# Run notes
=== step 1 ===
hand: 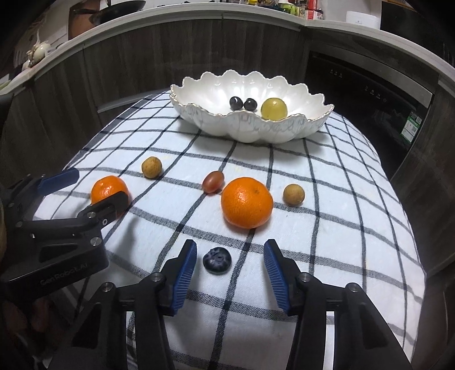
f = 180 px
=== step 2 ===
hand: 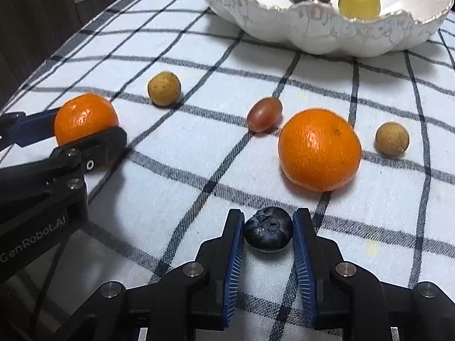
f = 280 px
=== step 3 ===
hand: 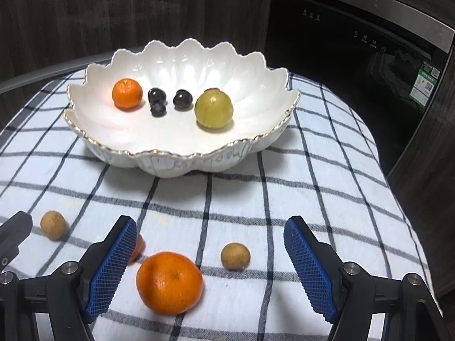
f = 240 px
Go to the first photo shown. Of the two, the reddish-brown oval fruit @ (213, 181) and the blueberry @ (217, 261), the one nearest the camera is the blueberry.
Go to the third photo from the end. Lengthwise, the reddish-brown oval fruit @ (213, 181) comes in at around 28 millimeters.
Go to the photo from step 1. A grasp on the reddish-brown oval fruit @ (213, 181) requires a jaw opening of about 19 millimeters.
